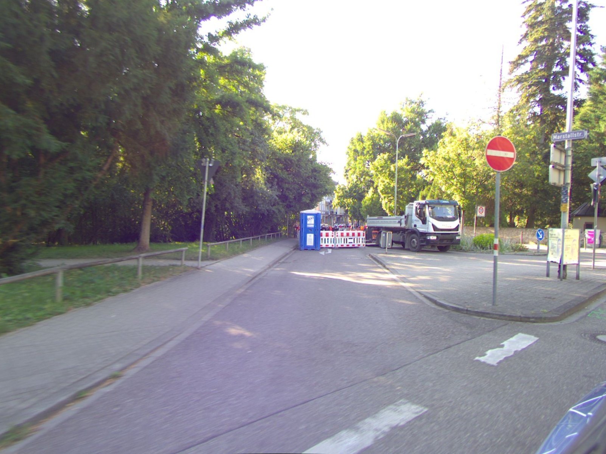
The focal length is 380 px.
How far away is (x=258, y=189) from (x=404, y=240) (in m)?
10.0

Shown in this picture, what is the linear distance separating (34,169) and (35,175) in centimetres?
206

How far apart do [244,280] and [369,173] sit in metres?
60.4

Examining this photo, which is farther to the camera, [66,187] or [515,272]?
[515,272]

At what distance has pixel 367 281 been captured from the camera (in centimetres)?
957

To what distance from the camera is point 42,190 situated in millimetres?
6811

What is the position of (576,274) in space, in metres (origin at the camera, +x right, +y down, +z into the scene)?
(7.20, 1.20, 10.42)

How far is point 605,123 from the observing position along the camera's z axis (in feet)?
92.4

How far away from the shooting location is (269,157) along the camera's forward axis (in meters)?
28.4

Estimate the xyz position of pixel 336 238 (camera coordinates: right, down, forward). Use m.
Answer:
(2.06, 0.71, 23.64)

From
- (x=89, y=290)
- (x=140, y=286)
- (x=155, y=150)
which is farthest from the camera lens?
(x=155, y=150)

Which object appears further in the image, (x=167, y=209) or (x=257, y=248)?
(x=167, y=209)

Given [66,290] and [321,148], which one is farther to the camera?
[321,148]

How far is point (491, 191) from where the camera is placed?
103 ft

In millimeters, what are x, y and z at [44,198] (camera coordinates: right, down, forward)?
(-4942, -531, 6899)

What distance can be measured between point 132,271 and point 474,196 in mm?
31240

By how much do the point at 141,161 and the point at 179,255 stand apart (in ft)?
15.4

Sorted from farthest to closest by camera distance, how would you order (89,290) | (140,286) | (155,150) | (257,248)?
(257,248) > (155,150) > (140,286) > (89,290)

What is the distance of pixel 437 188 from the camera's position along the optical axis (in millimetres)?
43262

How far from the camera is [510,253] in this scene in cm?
1902

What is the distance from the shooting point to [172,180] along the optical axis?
43.9ft

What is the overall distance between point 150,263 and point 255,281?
4175mm

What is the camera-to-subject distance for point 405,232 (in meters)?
22.0
